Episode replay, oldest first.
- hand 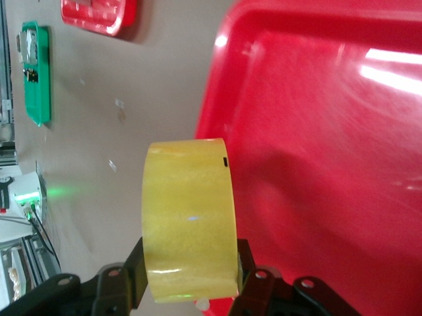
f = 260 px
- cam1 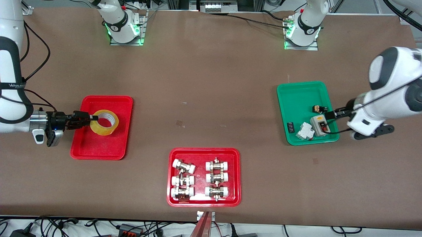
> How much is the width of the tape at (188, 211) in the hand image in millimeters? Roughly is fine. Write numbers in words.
forty-seven millimetres
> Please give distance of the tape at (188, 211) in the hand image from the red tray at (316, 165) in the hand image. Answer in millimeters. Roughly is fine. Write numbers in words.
one hundred thirty-one millimetres
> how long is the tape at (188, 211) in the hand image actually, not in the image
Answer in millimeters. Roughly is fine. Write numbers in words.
ninety-one millimetres
